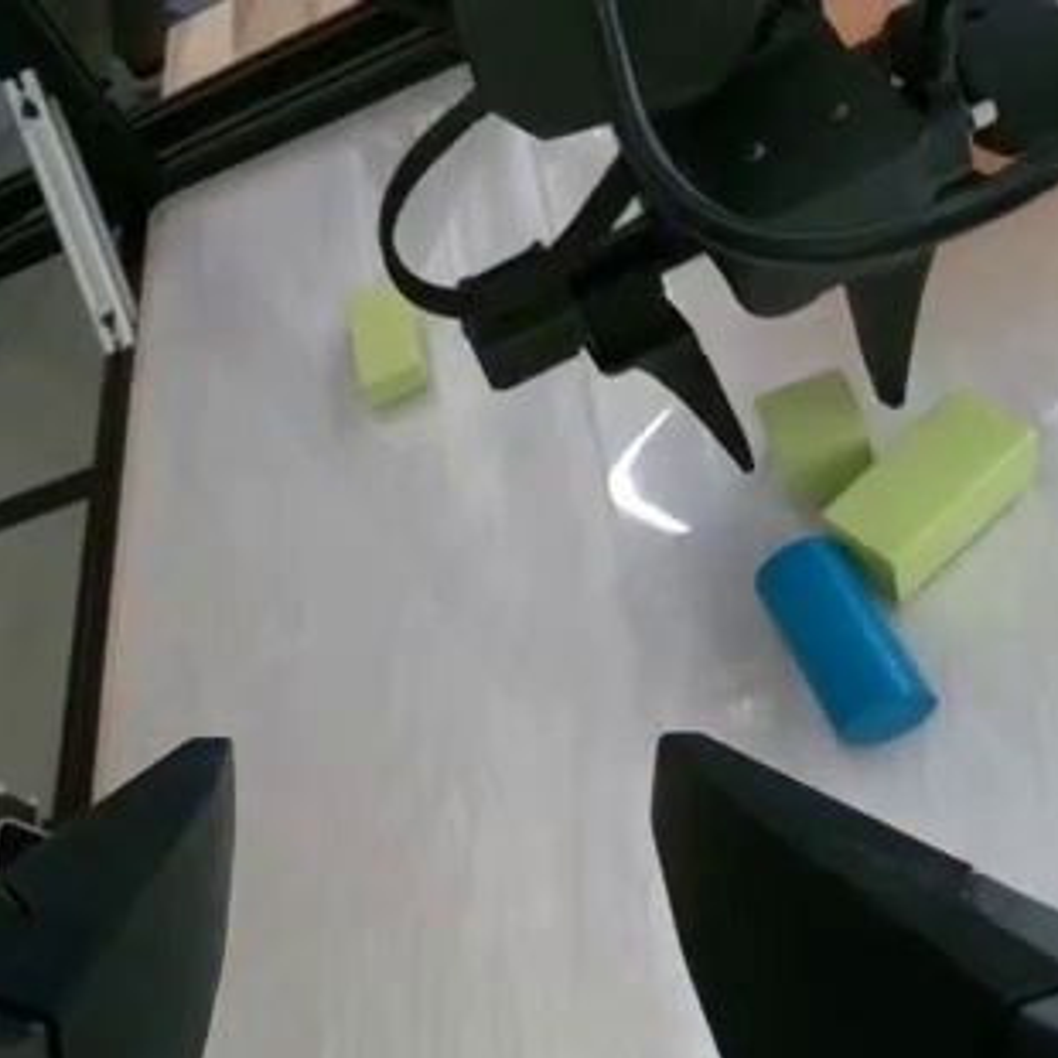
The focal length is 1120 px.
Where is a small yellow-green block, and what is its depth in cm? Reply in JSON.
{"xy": [807, 411], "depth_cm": 37.2}
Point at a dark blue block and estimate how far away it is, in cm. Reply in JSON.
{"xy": [831, 616], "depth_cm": 33.8}
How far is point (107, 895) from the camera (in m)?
0.072
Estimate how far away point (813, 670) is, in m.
0.339
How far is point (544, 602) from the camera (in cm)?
42.0
